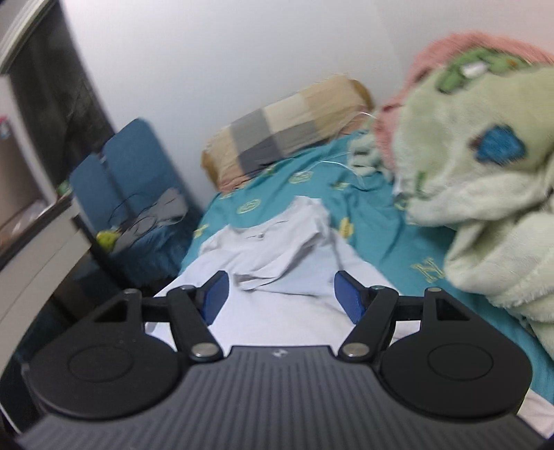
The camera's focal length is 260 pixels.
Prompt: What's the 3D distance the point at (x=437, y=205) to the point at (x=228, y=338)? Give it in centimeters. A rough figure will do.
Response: About 35 cm.

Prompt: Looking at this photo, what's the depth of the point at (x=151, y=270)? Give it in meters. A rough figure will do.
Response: About 1.10 m.

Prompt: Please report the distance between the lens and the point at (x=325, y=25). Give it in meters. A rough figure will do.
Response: About 0.98 m.

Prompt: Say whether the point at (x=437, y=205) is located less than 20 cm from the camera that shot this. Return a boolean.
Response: False

